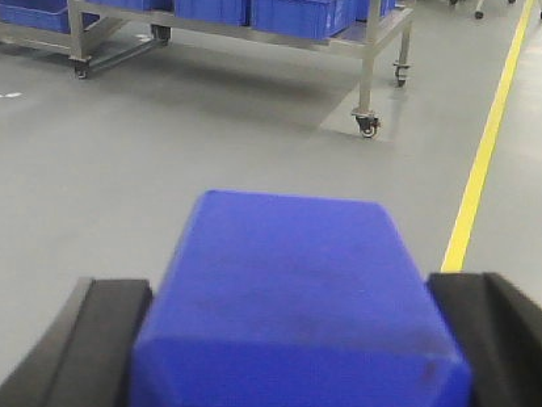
The distance from the camera to the shelf at <375, 28> comes out to 2.39 meters.
The distance from the camera to the surface at <206, 24> comes out to 2.60 meters.
The distance from the camera to the surface at <93, 256> comes out to 1.91 meters.
The distance from the camera to the surface at <449, 210> comes out to 2.15 meters.
The distance from the camera to the surface at <352, 210> comes out to 0.12 meters.
The distance from the camera to the surface at <9, 15> comes out to 3.11 meters.
The range from the camera to the surface at <106, 180> is 2.28 meters.
